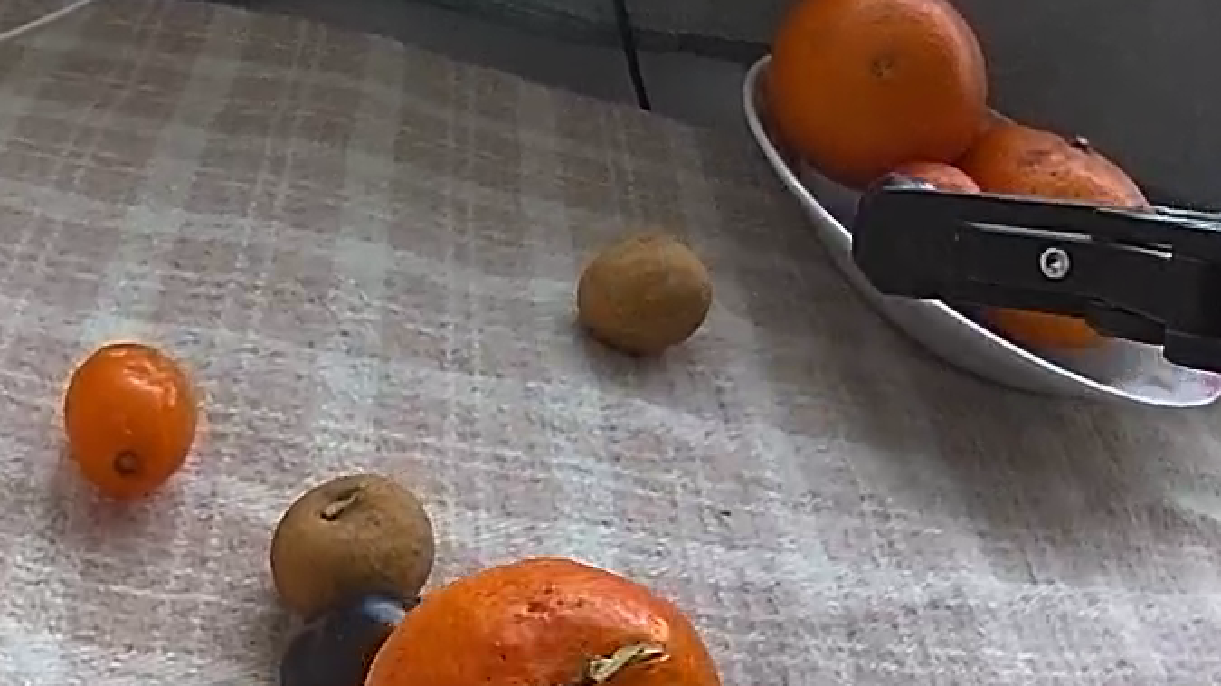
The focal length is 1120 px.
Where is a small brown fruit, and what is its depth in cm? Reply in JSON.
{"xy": [359, 534], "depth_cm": 17.0}
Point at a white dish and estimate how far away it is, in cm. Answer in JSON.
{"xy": [981, 355], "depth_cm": 27.6}
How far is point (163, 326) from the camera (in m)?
0.215
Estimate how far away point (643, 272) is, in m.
0.245
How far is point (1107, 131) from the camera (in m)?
0.403
